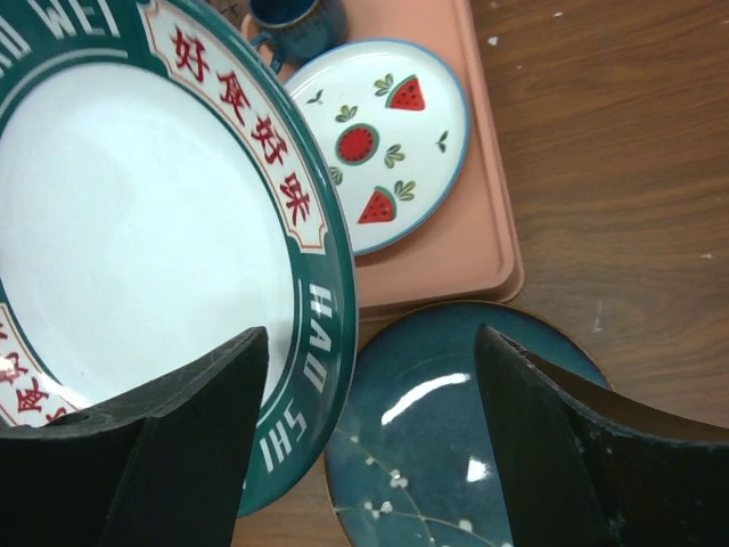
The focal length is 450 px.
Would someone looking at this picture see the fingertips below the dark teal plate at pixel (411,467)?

No.

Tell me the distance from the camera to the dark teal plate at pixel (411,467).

The z-distance from the camera to the dark teal plate at pixel (411,467) is 0.335 m.

